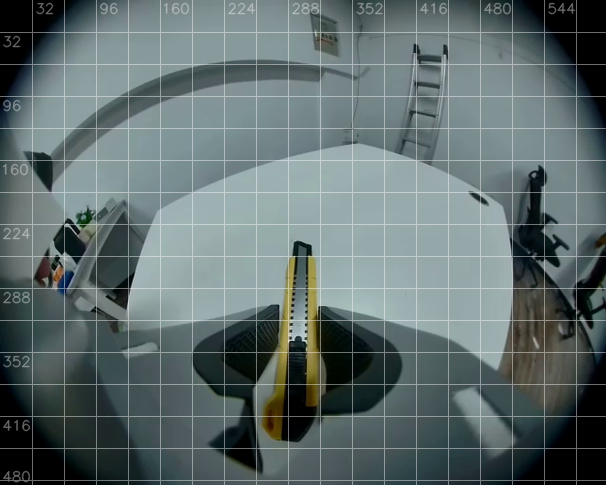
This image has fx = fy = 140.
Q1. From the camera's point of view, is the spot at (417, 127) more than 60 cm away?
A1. Yes

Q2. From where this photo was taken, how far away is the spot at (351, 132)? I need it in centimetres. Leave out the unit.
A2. 203

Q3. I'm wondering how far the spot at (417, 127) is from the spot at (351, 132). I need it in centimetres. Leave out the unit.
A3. 106

